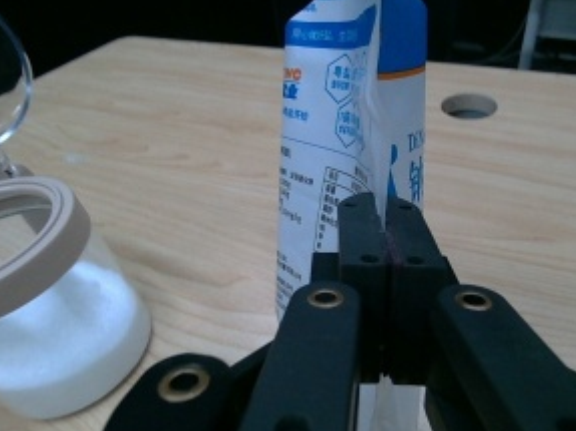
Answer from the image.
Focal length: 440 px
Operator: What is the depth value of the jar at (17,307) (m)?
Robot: 0.18 m
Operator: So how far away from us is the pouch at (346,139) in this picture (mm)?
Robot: 119 mm
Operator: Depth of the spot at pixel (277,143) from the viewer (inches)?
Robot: 15 in
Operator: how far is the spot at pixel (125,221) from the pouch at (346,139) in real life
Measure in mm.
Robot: 262 mm
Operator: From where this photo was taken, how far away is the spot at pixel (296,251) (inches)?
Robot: 6 in
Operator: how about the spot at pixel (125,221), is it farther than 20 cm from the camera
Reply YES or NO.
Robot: YES
